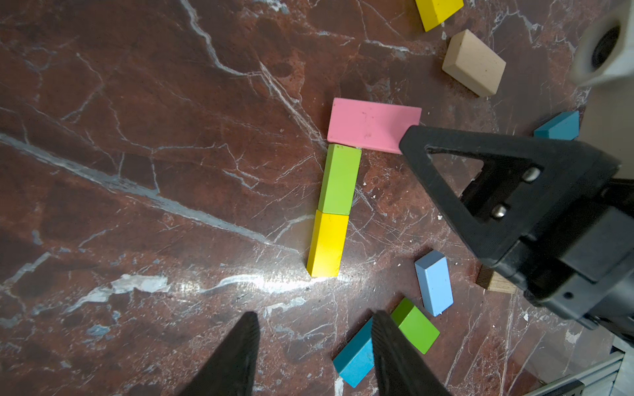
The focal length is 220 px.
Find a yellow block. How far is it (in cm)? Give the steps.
Position in the image: (328, 243)
Edges: (321, 277), (332, 214)
Size in pixels = √((332 − 321)² + (277 − 214)²) = 64 px
Real size ≈ 4.9 cm
Distance = focal length × real size ÷ size in pixels = 220 × 4.9 ÷ 64 = 16.8 cm
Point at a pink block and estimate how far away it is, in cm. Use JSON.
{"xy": [372, 123], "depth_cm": 15.4}
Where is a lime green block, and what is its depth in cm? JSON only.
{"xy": [340, 179], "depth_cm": 17.1}
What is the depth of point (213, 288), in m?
0.165
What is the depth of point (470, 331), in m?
0.294
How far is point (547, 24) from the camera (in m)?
0.241
